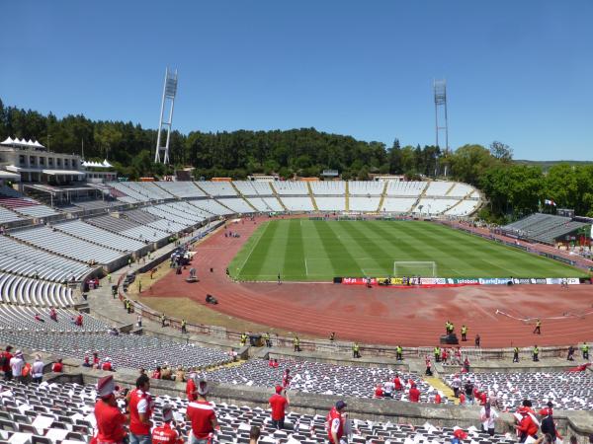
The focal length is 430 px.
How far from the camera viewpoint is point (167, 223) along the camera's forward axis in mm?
72562

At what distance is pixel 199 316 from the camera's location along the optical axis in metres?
32.9

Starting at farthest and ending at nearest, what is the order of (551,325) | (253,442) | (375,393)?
(551,325), (375,393), (253,442)

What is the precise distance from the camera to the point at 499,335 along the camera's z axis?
29188mm

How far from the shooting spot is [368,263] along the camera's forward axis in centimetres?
4978

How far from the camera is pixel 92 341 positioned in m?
21.2

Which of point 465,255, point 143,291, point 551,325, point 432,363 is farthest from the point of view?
point 465,255

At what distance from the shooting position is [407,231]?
7681 cm

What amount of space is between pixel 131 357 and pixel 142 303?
57.2 feet

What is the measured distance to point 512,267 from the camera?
48.1 metres

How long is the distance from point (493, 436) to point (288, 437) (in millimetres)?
5165

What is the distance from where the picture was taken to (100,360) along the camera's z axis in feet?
56.2

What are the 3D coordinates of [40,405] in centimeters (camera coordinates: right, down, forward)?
(-539, 385, 906)

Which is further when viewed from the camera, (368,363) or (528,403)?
(368,363)

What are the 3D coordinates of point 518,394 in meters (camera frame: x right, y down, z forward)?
(8.15, 6.34, 15.85)

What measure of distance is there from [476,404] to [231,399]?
850 centimetres

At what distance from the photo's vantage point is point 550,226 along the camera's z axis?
6919 cm

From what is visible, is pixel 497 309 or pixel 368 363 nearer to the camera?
pixel 368 363

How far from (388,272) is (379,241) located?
20.3 metres

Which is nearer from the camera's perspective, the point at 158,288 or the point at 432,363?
the point at 432,363

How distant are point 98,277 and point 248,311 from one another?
17.3m

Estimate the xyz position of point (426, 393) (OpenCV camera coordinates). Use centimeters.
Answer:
(486, 642, 1614)

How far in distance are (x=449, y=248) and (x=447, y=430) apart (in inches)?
2082
